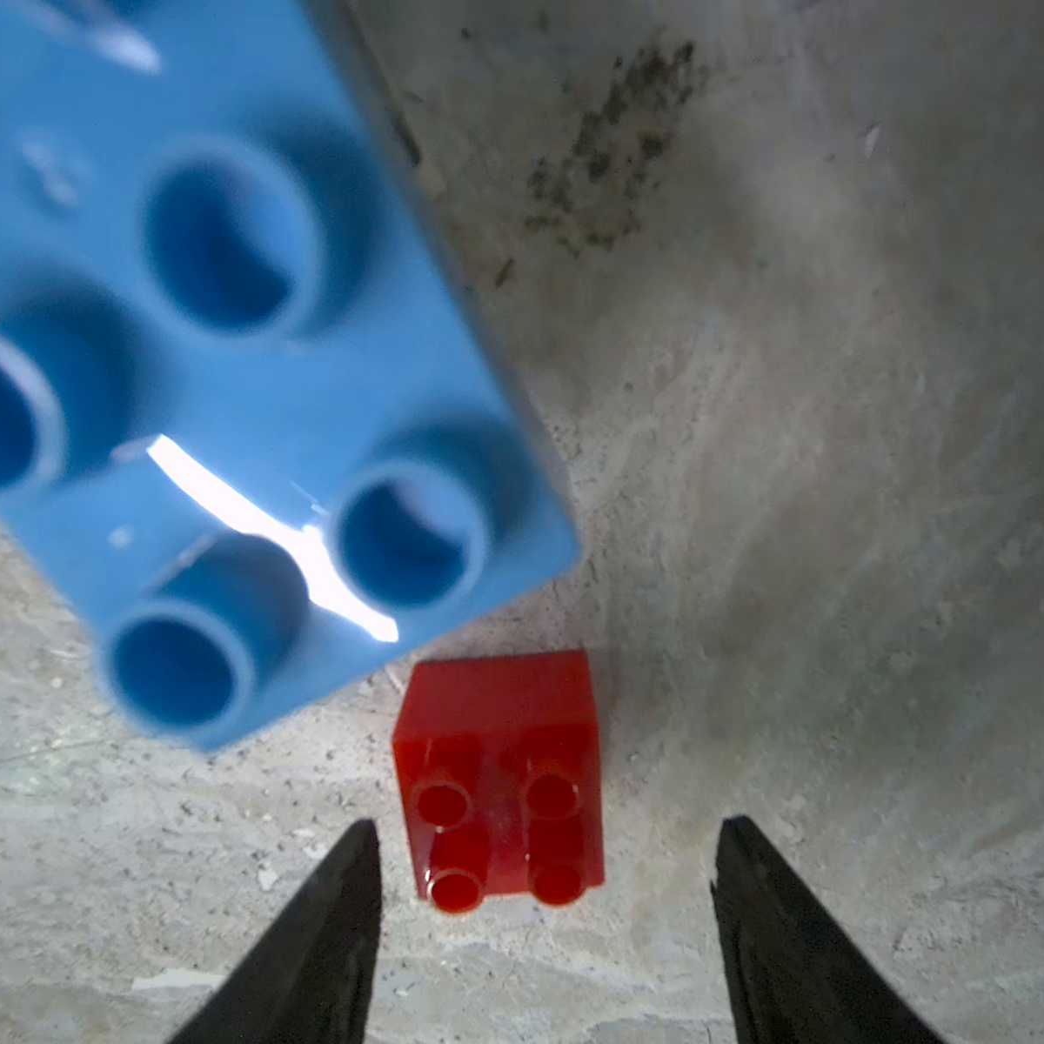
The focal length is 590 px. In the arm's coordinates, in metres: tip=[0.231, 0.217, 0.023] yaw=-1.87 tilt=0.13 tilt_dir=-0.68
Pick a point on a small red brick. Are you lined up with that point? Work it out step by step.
Small red brick: at (503, 777)
Going straight down, the gripper lands at: (543, 849)
Error right in the image ≈ -0.006 m
Error up in the image ≈ 0.016 m
Image right, in the arm's axes = (cos(yaw), sin(yaw)) = (cos(-1.87), sin(-1.87)) = (-0.295, -0.956)
Image up, in the arm's axes = (-sin(yaw), cos(yaw)) = (0.956, -0.295)
Move = error right * image right + error up * image up = -0.006 * (-0.295, -0.956) + 0.016 * (0.956, -0.295) = (0.017, 0.001) m
New position = tip + move = (0.231, 0.217) + (0.017, 0.001) = (0.248, 0.218) m
Length of the move = sqrt(0.017^2 + 0.001^2) = 0.017 m
Lined up (within 0.02 m)? 0.017 < 0.02, so yes
